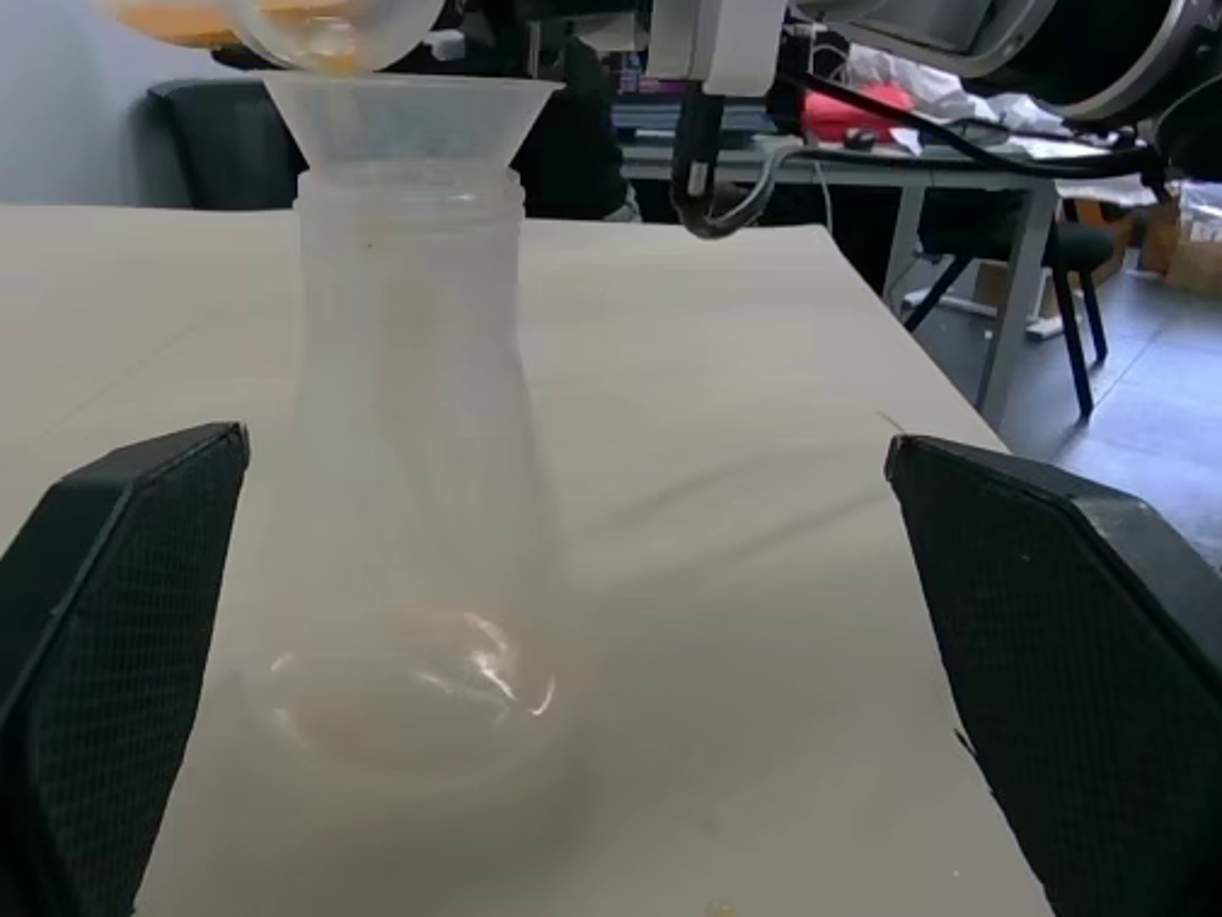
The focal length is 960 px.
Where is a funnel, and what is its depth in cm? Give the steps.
Pixel: (344, 119)
Edge pixels: (283, 120), (527, 126)
Apparent size = √((527 − 283)² + (126 − 120)²) = 244 px
Real size ≈ 4.7 cm
Distance = focal length × real size ÷ apparent size = 960 × 4.7 ÷ 244 = 18.5 cm
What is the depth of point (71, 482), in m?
0.08
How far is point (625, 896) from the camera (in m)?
0.19
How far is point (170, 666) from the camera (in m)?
0.08
